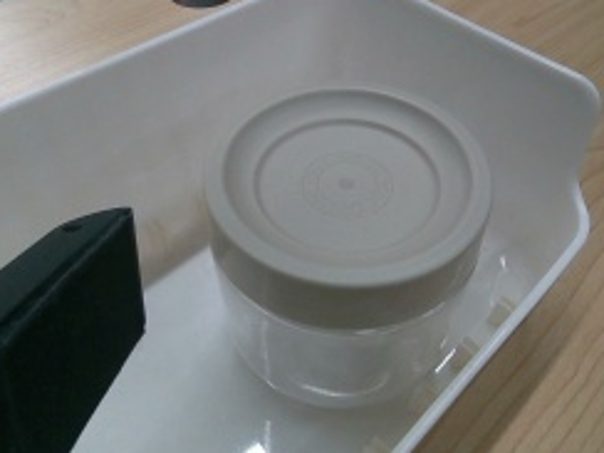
Behind the spot at [573, 283], at a greater camera distance, sits the spot at [533, 28], by 136 millimetres.
Behind the jar at [345, 236], at a greater camera distance, sits the tray at [503, 50], by 51 millimetres.
Behind the spot at [384, 345], at a greater camera distance, sits the spot at [580, 30], by 219 millimetres.
Behind the spot at [548, 278], at a greater camera distance, sits the spot at [565, 335], by 45 millimetres.
The spot at [129, 365] lies at roughly 207 millimetres from the camera.
The distance from the spot at [548, 278] to the jar at [345, 236] is 78 millimetres.
